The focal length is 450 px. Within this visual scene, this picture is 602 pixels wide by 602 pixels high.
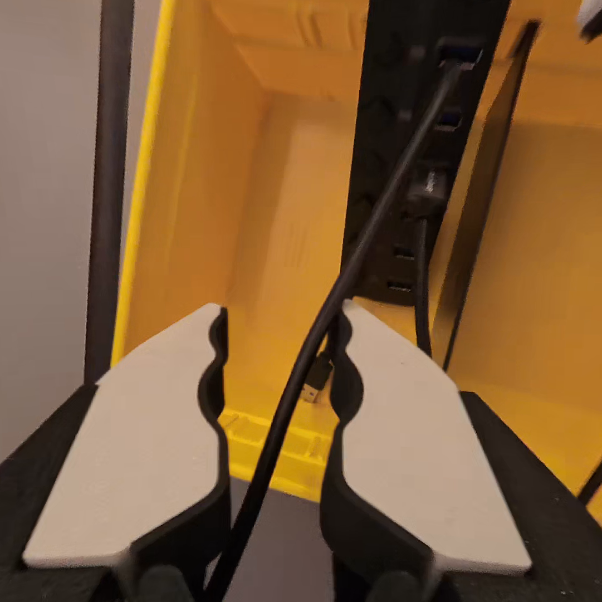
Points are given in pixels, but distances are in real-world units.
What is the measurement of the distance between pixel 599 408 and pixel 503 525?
0.760 feet

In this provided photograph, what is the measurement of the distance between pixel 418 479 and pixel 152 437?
0.047 m

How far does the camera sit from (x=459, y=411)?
88 millimetres

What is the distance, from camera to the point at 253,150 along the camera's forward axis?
287 mm

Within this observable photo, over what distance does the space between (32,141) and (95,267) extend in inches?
3.96

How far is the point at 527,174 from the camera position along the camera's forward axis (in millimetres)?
258

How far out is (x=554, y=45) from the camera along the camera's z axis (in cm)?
19.6

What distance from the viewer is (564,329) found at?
0.835 feet

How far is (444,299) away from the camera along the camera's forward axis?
248mm

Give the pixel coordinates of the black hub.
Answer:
(437, 81)

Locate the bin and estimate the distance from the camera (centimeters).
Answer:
(212, 161), 24.4 centimeters

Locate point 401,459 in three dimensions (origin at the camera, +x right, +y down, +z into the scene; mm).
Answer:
(18, 28, 76)

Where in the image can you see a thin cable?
[380, 207]

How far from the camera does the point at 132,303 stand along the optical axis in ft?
0.661

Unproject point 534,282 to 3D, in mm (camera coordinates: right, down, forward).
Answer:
(131, -8, 257)

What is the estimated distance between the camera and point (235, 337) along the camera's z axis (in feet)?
0.965
